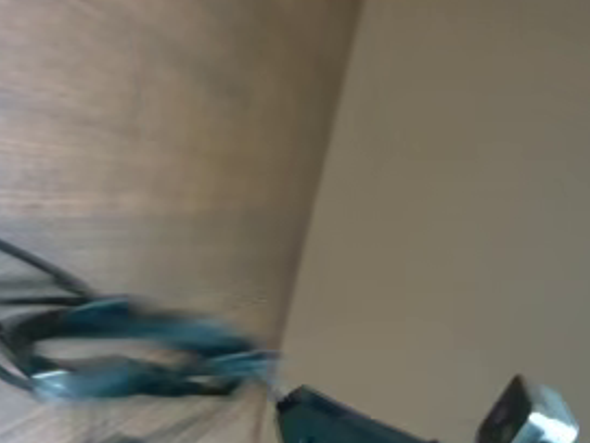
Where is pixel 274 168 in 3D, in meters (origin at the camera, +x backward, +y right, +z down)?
(-0.774, -0.019, -0.056)

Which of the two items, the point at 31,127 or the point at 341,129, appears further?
the point at 341,129

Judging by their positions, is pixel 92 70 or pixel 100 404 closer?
pixel 92 70

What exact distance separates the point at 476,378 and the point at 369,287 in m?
0.196

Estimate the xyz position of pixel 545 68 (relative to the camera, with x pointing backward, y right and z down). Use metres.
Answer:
(-0.925, 0.340, -0.208)

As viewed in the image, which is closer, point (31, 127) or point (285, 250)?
point (31, 127)

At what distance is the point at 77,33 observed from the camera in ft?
1.241

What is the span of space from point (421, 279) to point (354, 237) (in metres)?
0.111

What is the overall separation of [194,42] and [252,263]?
1.048 feet

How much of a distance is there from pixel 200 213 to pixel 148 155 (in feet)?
0.388

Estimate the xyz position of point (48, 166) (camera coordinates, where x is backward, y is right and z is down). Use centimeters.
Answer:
(-38.3, -12.3, -2.8)

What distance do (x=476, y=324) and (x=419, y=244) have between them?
0.137 meters

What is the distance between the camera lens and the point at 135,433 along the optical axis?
580 millimetres

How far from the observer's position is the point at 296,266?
0.994 metres

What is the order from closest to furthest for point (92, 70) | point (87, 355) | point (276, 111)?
point (92, 70)
point (87, 355)
point (276, 111)

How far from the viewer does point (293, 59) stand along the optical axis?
0.746 meters

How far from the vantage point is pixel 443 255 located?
959mm

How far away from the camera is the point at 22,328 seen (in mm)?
398

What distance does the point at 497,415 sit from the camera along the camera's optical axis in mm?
334

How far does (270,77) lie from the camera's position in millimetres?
683

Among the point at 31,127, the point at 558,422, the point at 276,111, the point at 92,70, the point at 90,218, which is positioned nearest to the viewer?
the point at 558,422

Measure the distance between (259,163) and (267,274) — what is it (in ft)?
0.587

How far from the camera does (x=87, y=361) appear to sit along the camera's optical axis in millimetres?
476
